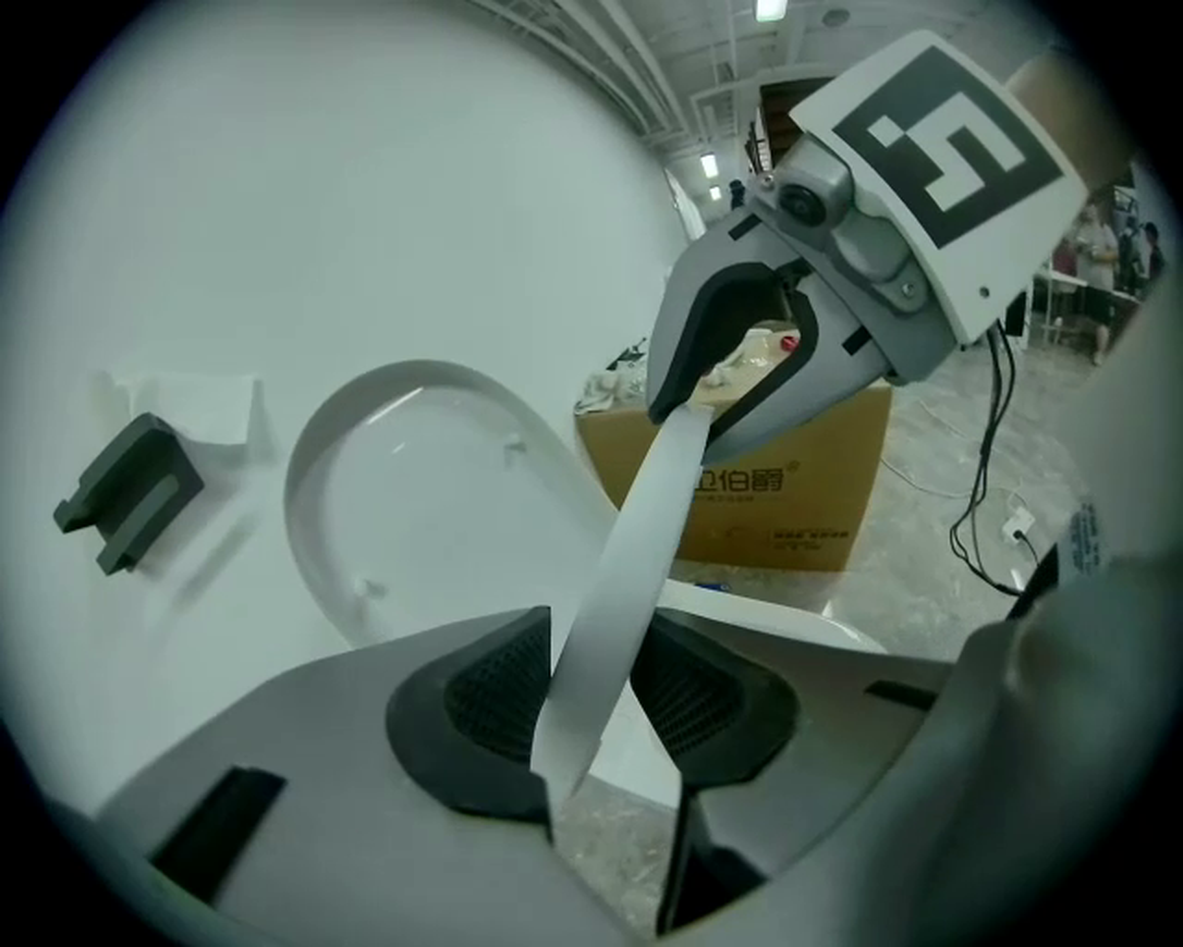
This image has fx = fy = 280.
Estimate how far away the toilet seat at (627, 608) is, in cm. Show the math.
Physical size ≈ 2.3 cm
Edge pixels: (588, 593), (650, 618)
Apparent size = √((650 - 588)² + (618 - 593)²) = 67 px
Distance from the camera = focal length × physical size / apparent size = 280 × 2.3 / 67 = 9.6 cm
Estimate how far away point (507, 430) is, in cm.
38.5
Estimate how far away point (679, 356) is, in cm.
13.1
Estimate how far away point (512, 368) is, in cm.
63.9
